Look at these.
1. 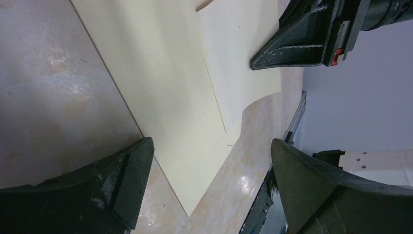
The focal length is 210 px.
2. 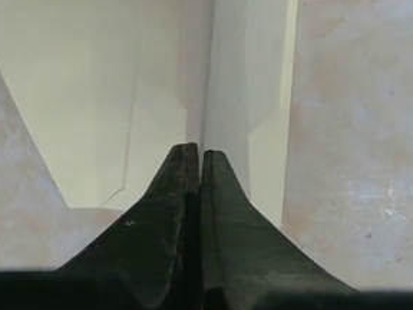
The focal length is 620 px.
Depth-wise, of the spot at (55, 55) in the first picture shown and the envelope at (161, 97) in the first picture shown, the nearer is the spot at (55, 55) in the first picture shown.
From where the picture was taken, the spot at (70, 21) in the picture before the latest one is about ten centimetres away.
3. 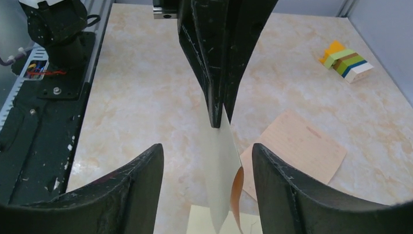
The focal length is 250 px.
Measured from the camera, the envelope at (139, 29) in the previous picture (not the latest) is thirty-three centimetres away.
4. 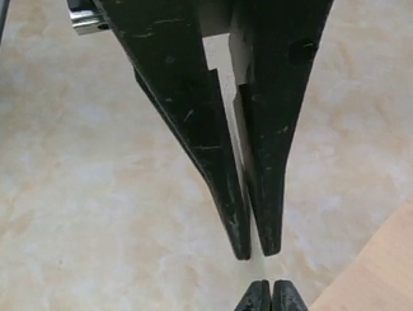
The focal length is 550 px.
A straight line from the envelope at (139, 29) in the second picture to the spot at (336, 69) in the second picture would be eleven centimetres long.
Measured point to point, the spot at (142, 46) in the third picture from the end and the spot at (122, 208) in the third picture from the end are ten centimetres apart.
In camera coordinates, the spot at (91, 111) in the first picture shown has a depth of twelve centimetres.
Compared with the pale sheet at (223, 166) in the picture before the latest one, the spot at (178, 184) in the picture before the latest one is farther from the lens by twenty-two centimetres.
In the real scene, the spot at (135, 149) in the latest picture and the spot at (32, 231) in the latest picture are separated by twelve centimetres, point to point.
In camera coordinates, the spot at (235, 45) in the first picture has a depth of twenty-three centimetres.
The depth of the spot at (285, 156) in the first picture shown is twelve centimetres.
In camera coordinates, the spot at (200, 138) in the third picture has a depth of forty-five centimetres.
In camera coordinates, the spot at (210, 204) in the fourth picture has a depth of forty-nine centimetres.
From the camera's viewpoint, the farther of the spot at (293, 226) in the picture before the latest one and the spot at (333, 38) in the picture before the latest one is the spot at (333, 38) in the picture before the latest one.
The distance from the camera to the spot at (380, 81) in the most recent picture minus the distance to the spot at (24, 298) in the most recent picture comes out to nineteen centimetres.
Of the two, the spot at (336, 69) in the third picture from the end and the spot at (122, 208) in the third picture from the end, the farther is the spot at (122, 208) in the third picture from the end.
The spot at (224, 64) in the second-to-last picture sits sixteen centimetres from the camera.
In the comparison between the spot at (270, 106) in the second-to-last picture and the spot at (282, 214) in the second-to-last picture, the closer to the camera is the spot at (282, 214) in the second-to-last picture.
